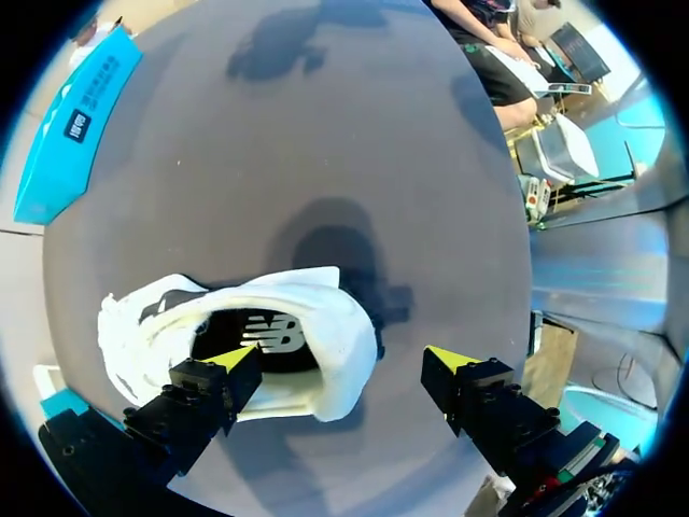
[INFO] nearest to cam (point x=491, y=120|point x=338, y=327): Point x=338, y=327
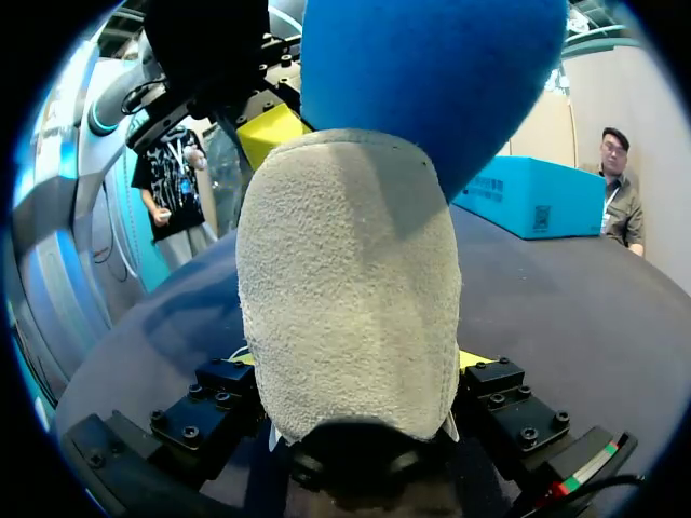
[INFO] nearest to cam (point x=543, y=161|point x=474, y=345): Point x=474, y=345
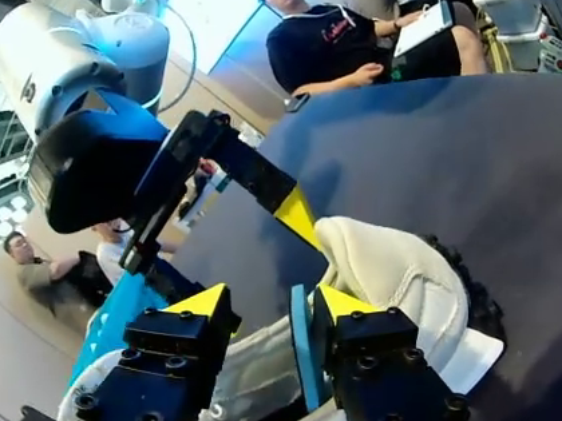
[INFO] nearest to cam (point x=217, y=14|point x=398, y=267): Point x=398, y=267
